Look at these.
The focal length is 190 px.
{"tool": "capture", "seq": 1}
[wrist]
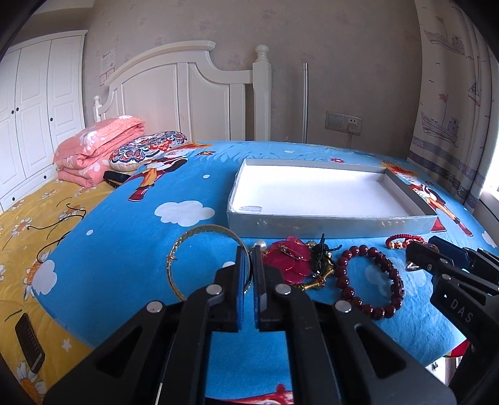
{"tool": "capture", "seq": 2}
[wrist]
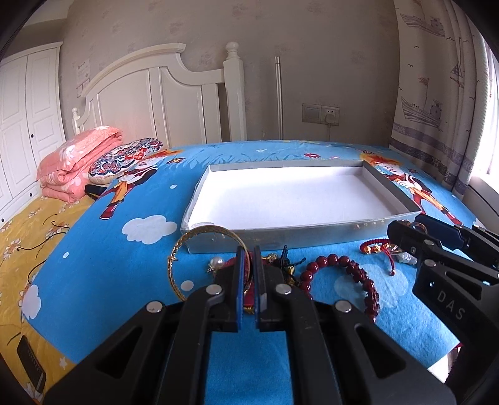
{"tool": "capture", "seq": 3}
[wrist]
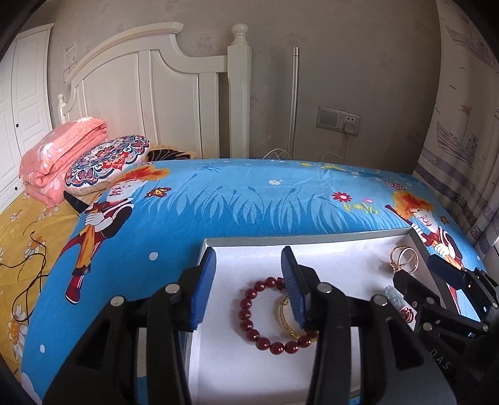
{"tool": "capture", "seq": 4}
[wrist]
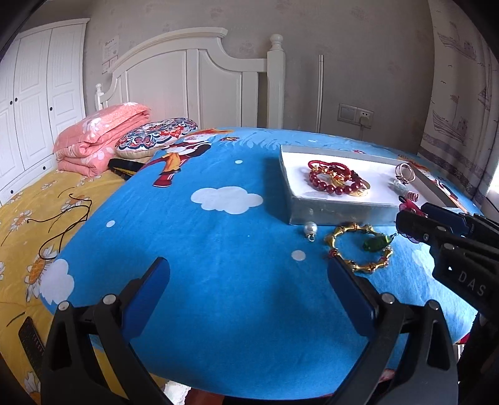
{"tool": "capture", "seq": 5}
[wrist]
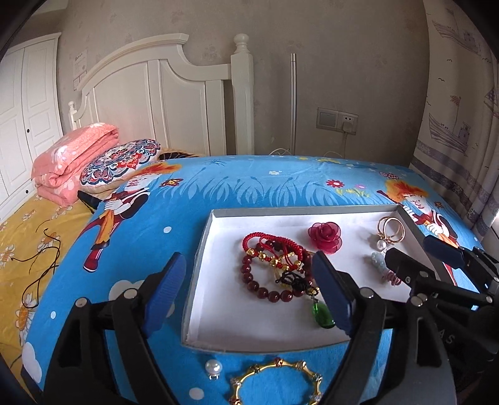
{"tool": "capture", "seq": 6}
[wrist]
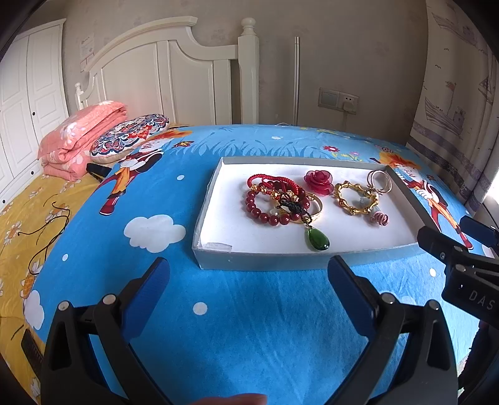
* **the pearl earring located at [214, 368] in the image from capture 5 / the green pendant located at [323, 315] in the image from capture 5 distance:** 4.2 inches
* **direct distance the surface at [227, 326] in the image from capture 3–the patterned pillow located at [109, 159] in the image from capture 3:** 24.0 inches
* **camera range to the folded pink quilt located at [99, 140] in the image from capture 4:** 27.9 inches
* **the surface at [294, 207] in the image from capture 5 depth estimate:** 9.7 inches
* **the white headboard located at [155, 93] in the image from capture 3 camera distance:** 26.7 inches
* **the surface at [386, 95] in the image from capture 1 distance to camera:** 24.2 inches
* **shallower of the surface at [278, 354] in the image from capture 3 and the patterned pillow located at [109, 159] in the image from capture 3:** the surface at [278, 354] in the image from capture 3
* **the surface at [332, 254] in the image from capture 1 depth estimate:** 7.1 inches
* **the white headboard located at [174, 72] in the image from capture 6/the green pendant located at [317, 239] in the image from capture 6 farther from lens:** the white headboard
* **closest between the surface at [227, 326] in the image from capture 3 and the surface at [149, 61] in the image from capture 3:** the surface at [227, 326] in the image from capture 3
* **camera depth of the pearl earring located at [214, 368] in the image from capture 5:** 4.3 inches
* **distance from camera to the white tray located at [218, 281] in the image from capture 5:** 7.5 inches
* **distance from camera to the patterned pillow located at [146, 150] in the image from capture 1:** 25.6 inches
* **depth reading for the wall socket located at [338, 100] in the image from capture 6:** 26.6 inches
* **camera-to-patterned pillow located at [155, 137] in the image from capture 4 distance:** 24.4 inches
